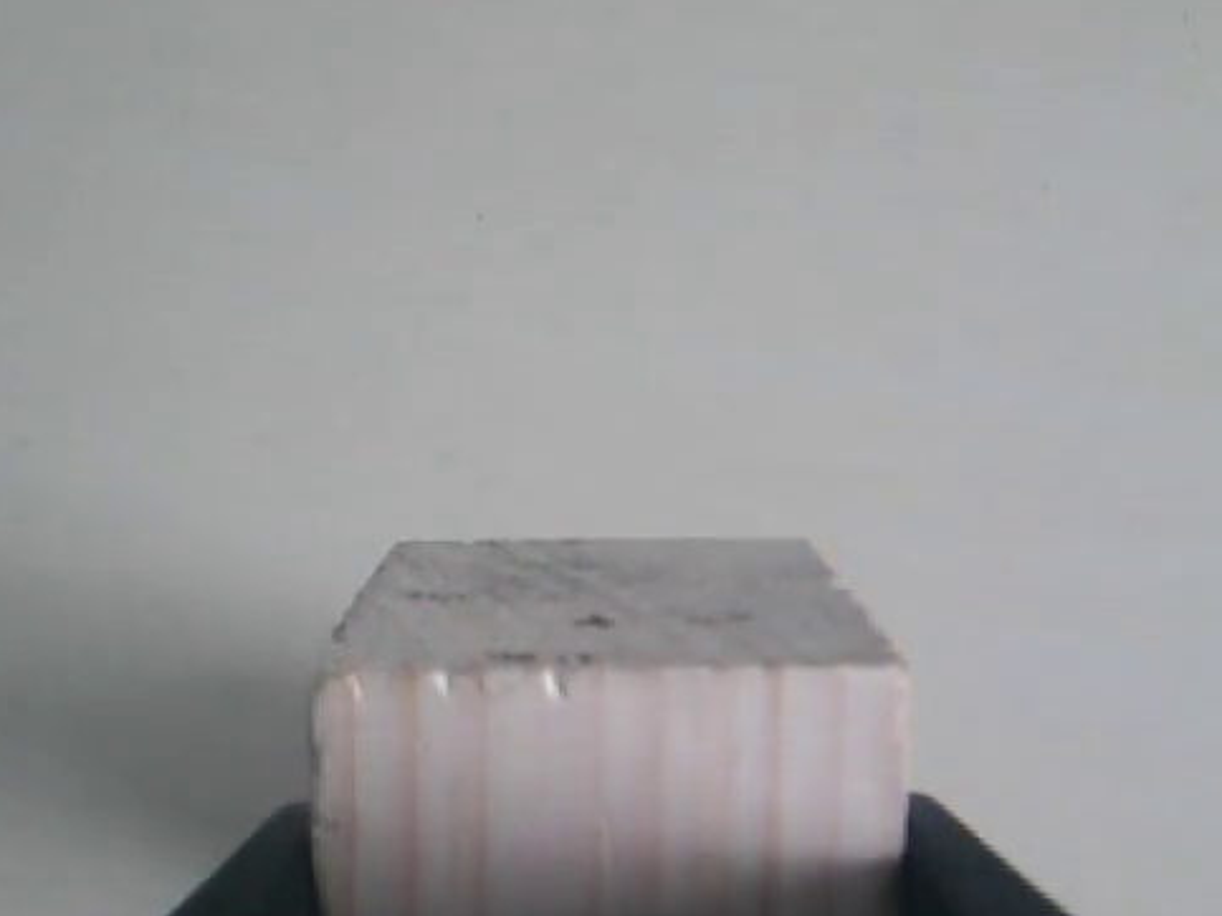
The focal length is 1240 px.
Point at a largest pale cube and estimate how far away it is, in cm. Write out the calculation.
Pixel: (613, 757)
Opposite edges: (322, 871), (891, 871)
Apparent span = 891 - 322 = 569 px
Actual span ≈ 4.5 cm
Depth = focal length · actual span / apparent span = 1240 · 4.5 / 569 = 9.8 cm
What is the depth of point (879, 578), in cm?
39.6
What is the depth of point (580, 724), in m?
0.097
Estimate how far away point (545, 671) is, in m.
0.096
